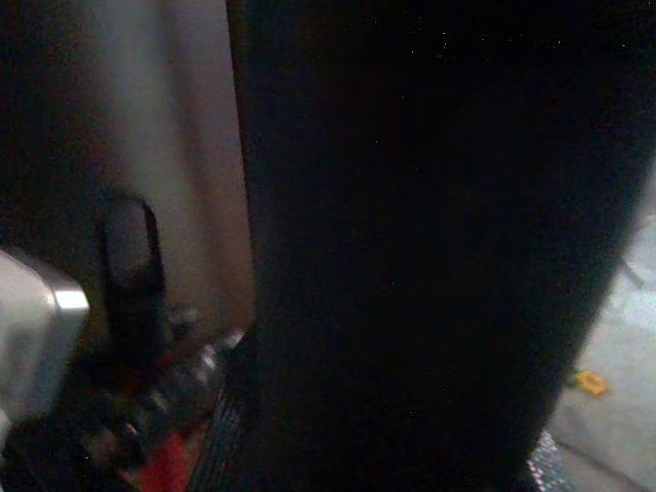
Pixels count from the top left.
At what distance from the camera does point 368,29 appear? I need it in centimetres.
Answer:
4.4 centimetres, roughly.
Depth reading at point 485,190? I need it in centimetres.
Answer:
About 4.7 centimetres from the camera.
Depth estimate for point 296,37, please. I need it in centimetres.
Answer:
Point 296,37 sits about 4.5 centimetres away.
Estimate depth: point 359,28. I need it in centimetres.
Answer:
Point 359,28 sits about 4.4 centimetres away.
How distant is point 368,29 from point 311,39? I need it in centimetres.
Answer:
About 0.6 centimetres.
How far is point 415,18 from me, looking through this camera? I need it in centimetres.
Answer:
Close to 4.3 centimetres.
